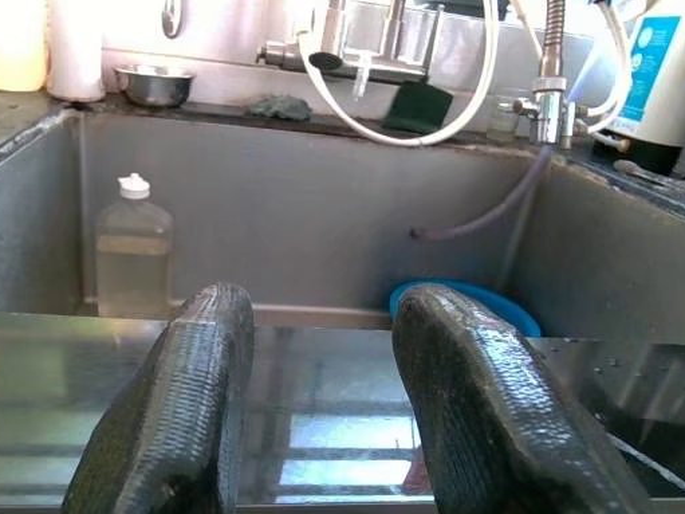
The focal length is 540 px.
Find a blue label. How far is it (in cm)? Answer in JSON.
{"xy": [656, 32], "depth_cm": 55.5}
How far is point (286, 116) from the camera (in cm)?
57.1
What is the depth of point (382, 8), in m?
0.573
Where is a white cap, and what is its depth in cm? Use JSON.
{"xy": [132, 187], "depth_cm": 52.2}
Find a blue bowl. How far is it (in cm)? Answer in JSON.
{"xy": [499, 301], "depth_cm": 62.6}
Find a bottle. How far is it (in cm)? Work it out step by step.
Location: (136, 228)
Edge pixels: (97, 245), (170, 245)
Size in pixels = 170 - 97 = 73 px
Physical size: about 7.3 cm
Distance = focal length * physical size / size in pixels = 540 * 7.3 / 73 = 54.0 cm
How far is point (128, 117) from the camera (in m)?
0.542
